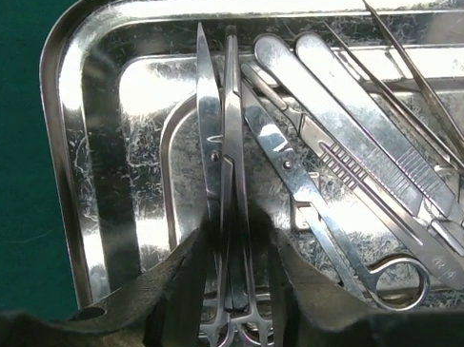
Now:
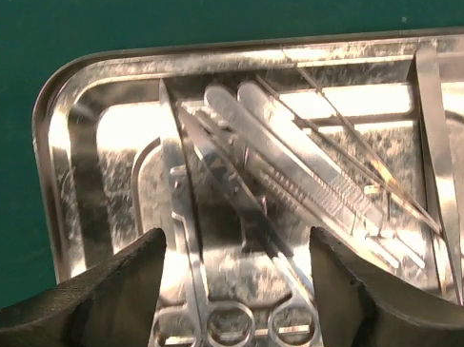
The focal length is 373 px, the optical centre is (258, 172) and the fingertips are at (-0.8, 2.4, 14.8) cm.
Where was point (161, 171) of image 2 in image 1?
[197, 139]
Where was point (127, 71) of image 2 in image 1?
[158, 11]
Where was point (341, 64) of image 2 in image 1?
[423, 14]
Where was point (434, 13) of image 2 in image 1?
out of view
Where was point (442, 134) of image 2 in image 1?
out of view
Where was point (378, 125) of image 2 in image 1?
[457, 92]
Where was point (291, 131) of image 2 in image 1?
[356, 96]
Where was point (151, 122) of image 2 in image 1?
[186, 77]
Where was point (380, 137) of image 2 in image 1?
[458, 106]
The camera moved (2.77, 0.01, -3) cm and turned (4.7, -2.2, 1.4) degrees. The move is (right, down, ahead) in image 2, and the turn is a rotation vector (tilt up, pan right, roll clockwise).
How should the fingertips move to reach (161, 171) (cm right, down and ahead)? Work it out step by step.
Match in image 1: (197, 139)
Lens distortion: small
Without the rotation = (197, 139) rotated by (-4.7, 2.2, -1.4) degrees = (211, 171)
Shift in x = 211 - 161 = 50 px
Pixels from centre = 211 - 258 = -47 px
Depth = (focal length × move right - pixels from centre × move ahead) / shift = (373 × 2.77 - (-47) × (-3)) / 50 = (1033.21 - 141) / 50 = 892.21 / 50 = 17.8 cm
Right of the camera = (x - centre x) × depth / focal length = (161 - 258) × 17.8 / 373 = -4.6 cm
Down from the camera = (y - centre y) × depth / focal length = (171 - 172) × 17.8 / 373 = 0.0 cm
From the fingertips = (right, down, depth) - fingertips = (-4.6, 0.0, 17.8) - (-0.8, 2.4, 14.8) = (-3.8, -2.4, 3.0) cm
Between the fingers? no
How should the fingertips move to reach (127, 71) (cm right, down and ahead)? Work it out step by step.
Match in image 1: (158, 11)
Lens distortion: small
Without the rotation = (158, 11) rotated by (-4.7, 2.2, -1.4) degrees = (173, 50)
Shift in x = 173 - 127 = 46 px
Pixels from centre = 173 - 258 = -85 px
Depth = (focal length × move right - pixels from centre × move ahead) / shift = (373 × 2.77 - (-85) × (-3)) / 46 = (1033.21 - 255) / 46 = 778.21 / 46 = 16.9 cm
Right of the camera = (x - centre x) × depth / focal length = (127 - 258) × 16.9 / 373 = -5.9 cm
Down from the camera = (y - centre y) × depth / focal length = (71 - 172) × 16.9 / 373 = -4.6 cm
From the fingertips = (right, down, depth) - fingertips = (-5.9, -4.6, 16.9) - (-0.8, 2.4, 14.8) = (-5.1, -7.0, 2.1) cm
Between the fingers? no
